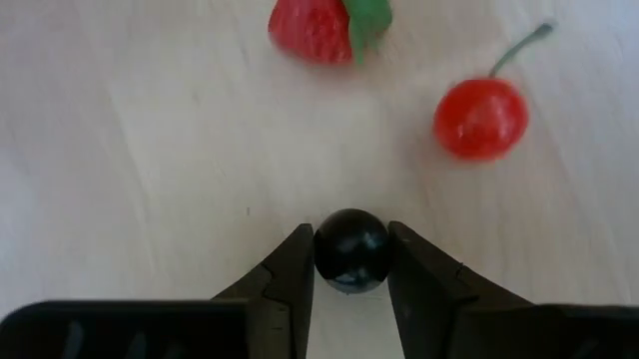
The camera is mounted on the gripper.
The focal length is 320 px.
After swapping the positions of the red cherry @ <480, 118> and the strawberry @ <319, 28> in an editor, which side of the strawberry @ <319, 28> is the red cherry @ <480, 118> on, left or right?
left
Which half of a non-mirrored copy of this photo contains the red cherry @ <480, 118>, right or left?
right
